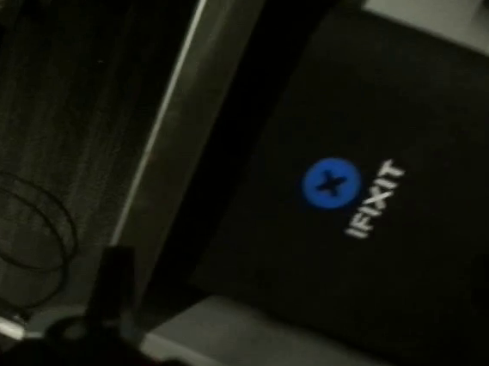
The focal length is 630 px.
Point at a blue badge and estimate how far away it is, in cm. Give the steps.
Pixel: (333, 179)
Edge pixels: (302, 183), (360, 183)
Apparent size = 360 - 302 = 58 px
Actual size ~ 2.3 cm
Distance from the camera = focal length * actual size / apparent size = 630 * 2.3 / 58 = 25.0 cm
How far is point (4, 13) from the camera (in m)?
0.29
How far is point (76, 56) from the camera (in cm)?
116.8
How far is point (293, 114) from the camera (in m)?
0.24
